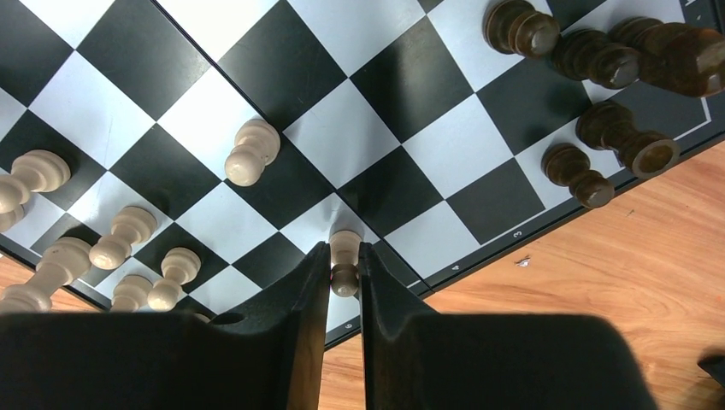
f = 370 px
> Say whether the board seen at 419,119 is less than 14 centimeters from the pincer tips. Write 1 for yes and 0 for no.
1
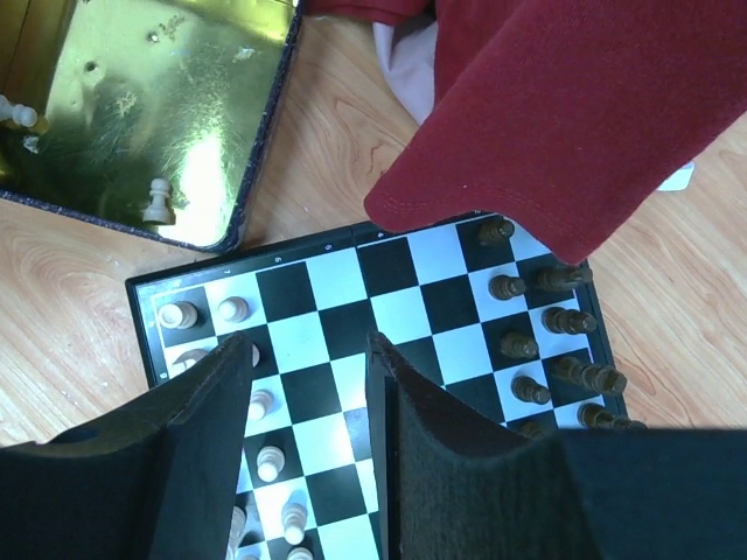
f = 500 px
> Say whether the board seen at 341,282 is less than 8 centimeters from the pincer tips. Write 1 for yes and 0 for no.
0
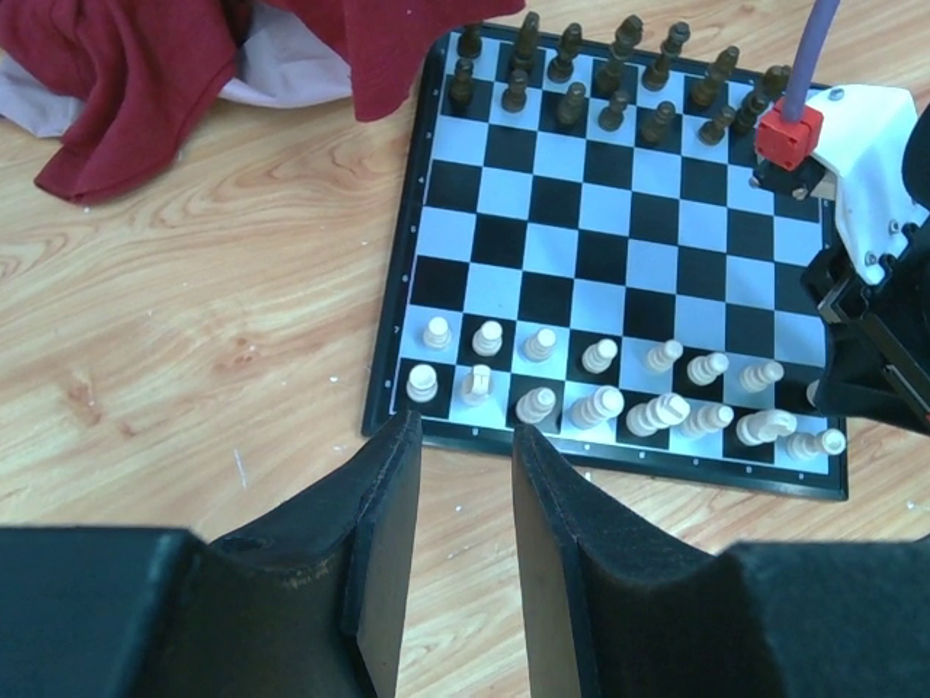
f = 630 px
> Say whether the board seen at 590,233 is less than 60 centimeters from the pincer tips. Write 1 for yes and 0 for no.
1
